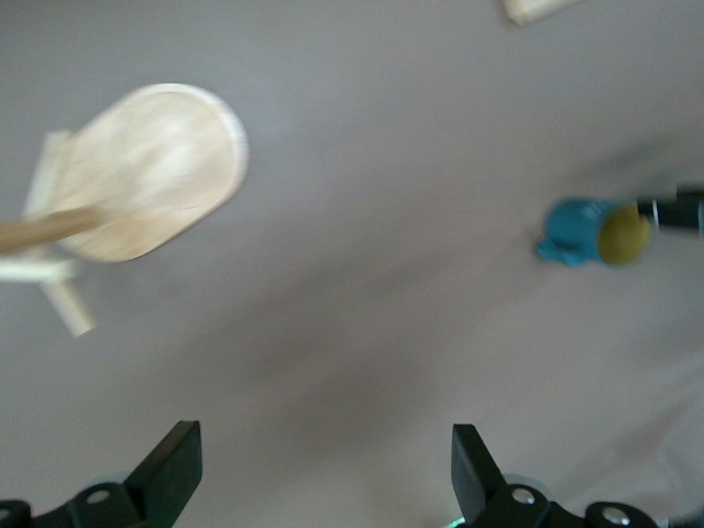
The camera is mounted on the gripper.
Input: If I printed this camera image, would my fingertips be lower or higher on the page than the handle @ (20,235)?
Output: lower
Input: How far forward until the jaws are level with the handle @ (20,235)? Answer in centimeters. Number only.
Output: 14.1
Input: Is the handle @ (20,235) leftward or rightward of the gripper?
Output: left
